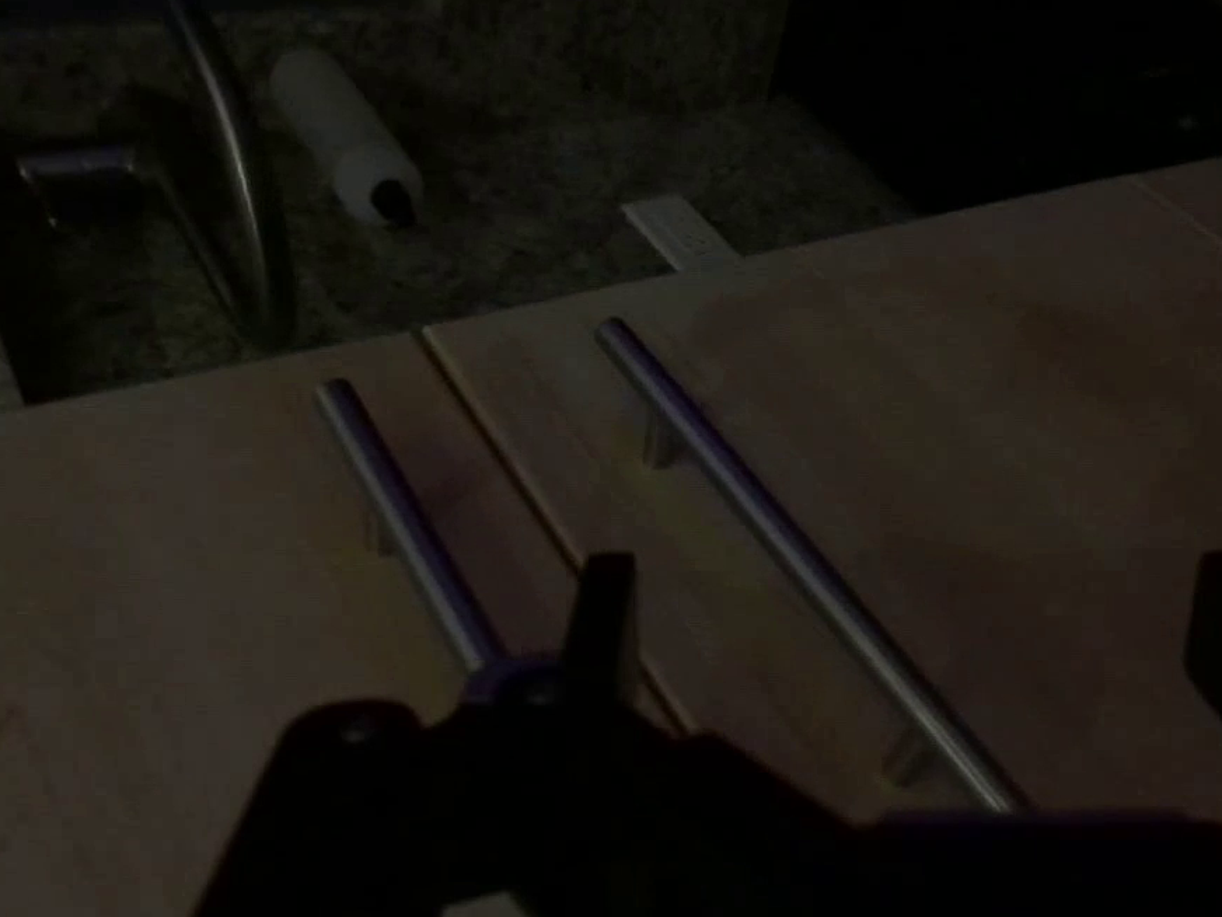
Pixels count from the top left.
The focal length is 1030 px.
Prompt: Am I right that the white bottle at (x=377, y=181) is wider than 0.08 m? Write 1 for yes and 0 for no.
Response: 0

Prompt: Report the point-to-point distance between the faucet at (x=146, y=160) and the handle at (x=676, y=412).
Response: 0.656 m.

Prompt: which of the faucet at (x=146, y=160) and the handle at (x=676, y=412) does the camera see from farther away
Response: The faucet.

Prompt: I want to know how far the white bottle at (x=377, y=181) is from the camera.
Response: 0.770 m.

